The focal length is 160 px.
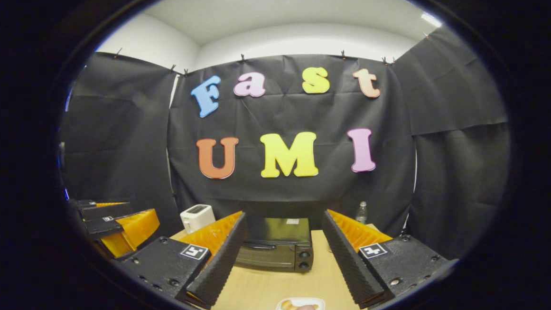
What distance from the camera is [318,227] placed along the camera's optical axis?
2.749 ft

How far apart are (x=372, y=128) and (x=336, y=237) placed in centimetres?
97.4

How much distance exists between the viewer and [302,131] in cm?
92.2

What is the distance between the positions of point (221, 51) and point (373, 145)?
1544 millimetres

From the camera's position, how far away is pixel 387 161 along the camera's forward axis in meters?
0.803

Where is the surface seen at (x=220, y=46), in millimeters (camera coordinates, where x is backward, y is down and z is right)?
(-1017, -1174, -549)

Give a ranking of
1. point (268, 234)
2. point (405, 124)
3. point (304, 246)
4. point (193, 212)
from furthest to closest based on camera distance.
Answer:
point (405, 124) > point (193, 212) > point (268, 234) > point (304, 246)

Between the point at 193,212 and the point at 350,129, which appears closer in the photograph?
the point at 193,212

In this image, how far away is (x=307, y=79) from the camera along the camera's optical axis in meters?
0.915

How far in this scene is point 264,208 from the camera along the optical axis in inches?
35.38

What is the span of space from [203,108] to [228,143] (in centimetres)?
35.1

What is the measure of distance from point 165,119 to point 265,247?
3.453ft

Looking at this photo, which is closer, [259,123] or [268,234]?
[268,234]

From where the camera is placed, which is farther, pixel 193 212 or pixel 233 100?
pixel 233 100

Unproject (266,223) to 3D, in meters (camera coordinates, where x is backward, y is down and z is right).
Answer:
(-0.572, 0.325, -0.042)

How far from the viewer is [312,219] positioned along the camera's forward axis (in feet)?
2.788

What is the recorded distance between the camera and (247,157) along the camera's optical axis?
3.093ft

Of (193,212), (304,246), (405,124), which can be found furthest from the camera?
(405,124)

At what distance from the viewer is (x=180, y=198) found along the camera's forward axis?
35.22 inches

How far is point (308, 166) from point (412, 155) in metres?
0.796

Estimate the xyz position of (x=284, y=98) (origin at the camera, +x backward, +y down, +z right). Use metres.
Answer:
(-0.930, -0.416, 0.053)

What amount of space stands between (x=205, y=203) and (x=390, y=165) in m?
1.285

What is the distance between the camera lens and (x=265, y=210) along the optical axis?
35.28 inches
